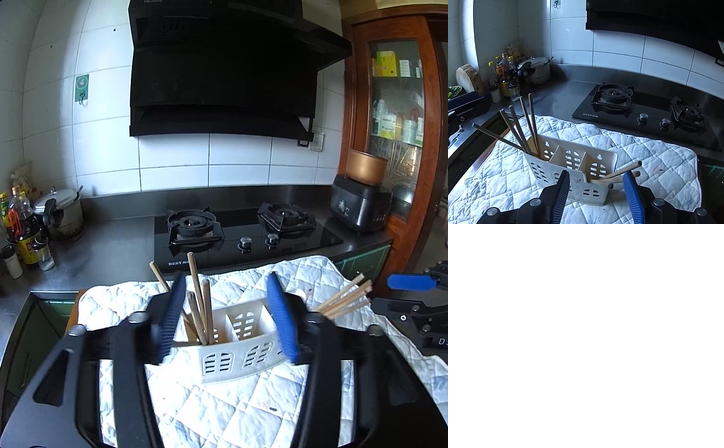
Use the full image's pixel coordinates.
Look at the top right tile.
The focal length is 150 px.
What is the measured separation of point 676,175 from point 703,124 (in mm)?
434

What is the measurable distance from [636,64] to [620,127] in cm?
50.5

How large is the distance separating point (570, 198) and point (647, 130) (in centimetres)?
43.0

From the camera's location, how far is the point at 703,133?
22.75 inches

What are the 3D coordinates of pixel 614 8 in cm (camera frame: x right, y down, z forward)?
(14.5, -59.7, 69.5)

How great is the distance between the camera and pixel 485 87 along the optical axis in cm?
87.5

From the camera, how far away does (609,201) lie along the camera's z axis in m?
0.318

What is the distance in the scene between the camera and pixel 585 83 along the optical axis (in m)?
1.040

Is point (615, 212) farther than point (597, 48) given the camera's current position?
No

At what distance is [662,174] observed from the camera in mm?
379

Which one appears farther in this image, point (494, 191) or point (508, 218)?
point (494, 191)

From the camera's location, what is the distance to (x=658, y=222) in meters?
0.058

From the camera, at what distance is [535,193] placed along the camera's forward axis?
1.099 feet

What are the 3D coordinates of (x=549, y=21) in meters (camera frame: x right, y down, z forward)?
(-0.273, -0.673, 0.937)

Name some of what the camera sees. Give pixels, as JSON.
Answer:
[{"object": "caddy", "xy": [571, 165]}]

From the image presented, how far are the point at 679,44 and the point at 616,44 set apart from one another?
0.397m

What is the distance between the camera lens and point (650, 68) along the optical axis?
0.880 metres

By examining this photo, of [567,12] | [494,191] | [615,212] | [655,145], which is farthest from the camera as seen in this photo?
[567,12]
